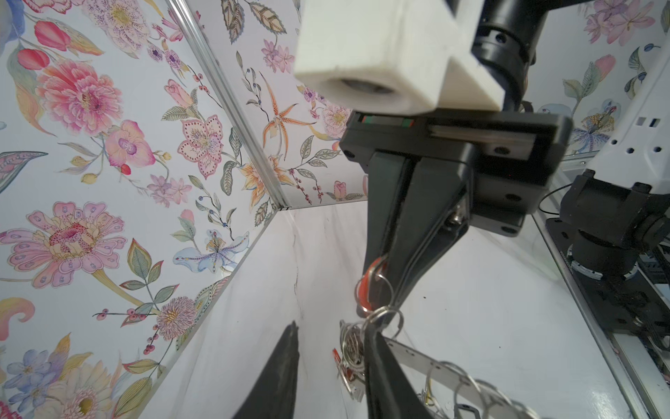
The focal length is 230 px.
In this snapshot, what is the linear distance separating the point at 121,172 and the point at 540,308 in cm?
80.0

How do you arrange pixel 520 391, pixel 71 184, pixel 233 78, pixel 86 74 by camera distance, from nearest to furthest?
1. pixel 520 391
2. pixel 71 184
3. pixel 86 74
4. pixel 233 78

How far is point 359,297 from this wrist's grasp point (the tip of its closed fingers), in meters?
0.03

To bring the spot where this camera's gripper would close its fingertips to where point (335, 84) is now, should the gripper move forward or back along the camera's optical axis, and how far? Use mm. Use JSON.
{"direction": "back", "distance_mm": 32}

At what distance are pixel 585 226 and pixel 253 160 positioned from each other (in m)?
0.83

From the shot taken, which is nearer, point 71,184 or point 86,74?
point 71,184

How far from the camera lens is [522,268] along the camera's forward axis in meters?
0.40

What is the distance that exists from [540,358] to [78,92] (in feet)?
2.83

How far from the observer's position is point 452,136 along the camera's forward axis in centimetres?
11.2

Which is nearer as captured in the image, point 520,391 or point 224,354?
point 520,391

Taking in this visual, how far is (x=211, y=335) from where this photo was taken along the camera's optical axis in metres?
0.53

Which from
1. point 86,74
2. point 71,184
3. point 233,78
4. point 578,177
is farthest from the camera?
point 233,78

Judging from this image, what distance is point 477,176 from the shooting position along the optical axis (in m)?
0.12

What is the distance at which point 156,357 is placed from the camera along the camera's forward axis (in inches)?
20.58

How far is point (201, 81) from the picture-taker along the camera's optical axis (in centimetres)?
68.2

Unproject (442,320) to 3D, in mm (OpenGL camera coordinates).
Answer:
(180, -176, -381)

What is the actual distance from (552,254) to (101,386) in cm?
84.3

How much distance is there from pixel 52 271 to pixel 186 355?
0.28 metres

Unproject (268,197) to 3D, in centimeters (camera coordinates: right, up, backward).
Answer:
(-24.1, 2.4, -90.3)

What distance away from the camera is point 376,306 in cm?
11.3

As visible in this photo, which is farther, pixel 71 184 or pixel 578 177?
pixel 71 184

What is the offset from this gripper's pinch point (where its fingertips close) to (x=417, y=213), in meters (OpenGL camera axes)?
(0.040, 0.047, -0.012)

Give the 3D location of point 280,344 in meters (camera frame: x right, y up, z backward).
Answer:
(-0.017, -0.045, -0.080)

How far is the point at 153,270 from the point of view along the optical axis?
540 millimetres

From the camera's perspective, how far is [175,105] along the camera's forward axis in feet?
2.01

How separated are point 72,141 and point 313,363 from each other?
0.58 metres

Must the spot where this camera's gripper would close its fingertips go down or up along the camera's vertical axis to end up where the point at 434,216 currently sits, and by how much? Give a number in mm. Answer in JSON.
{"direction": "up", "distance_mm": 46}
